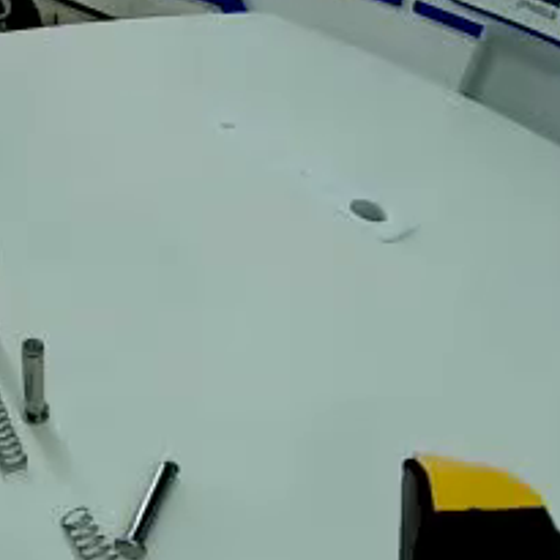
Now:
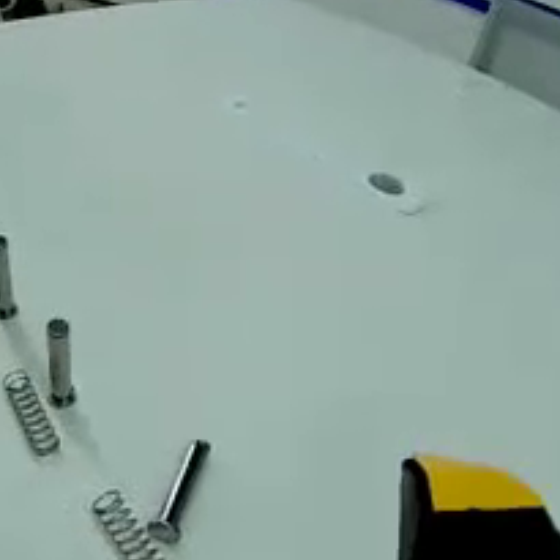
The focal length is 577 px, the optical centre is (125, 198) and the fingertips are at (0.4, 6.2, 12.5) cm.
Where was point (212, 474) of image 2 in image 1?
[180, 494]
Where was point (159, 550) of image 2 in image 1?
out of view
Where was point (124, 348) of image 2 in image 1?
[100, 361]
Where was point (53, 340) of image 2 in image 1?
[27, 358]
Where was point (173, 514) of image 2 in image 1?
[140, 532]
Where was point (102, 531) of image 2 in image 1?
[71, 546]
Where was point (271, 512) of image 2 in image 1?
[239, 531]
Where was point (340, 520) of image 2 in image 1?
[308, 540]
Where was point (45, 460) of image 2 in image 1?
[12, 475]
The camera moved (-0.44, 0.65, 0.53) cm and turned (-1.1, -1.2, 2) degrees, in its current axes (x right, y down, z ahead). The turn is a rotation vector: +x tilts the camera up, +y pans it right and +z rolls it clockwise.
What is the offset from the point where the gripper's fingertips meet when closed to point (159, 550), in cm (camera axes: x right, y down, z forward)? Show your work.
Same point in image 1: out of view, so can't triangulate
Estimated depth ≈ 23.6 cm
Right of the camera ≈ 1.6 cm
Down from the camera ≈ 16.6 cm
From the fingertips = (right, down, depth) - fingertips = (1.6, 16.6, 23.6) - (0.4, 6.2, 12.5) = (1.2, 10.4, 11.1) cm
Would the fingertips close on that exact spot? no
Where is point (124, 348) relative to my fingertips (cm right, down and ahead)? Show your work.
Same point in image 1: (100, 361)
Lens distortion: small
Corrected for the turn = (100, 361) rotated by (1.1, 1.2, -2) degrees = (118, 350)
Shift in x = 118 - 124 = -6 px, too small to triangulate
Estimated depth ≈ 35.1 cm
Right of the camera ≈ 0.0 cm
Down from the camera ≈ 9.4 cm
From the fingertips = (right, down, depth) - fingertips = (0.0, 9.4, 35.1) - (0.4, 6.2, 12.5) = (-0.4, 3.2, 22.6) cm
Would the fingertips close on that exact spot? no
